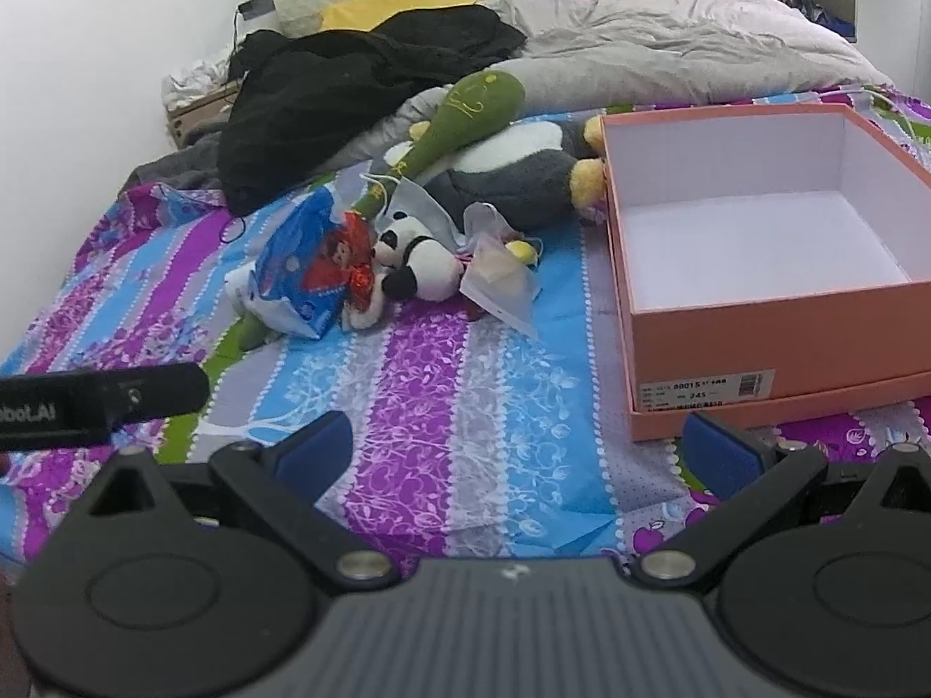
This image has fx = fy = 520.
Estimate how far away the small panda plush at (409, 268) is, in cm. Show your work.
Physical size ~ 7.4 cm
Opposite edges: (384, 294), (437, 241)
Size in pixels = sqrt((437 - 384)**2 + (294 - 241)**2) = 75 px
Depth = focal length * physical size / size in pixels = 520 * 7.4 / 75 = 51.3 cm
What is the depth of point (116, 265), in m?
0.734
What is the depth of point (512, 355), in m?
0.439
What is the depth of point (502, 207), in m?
0.549
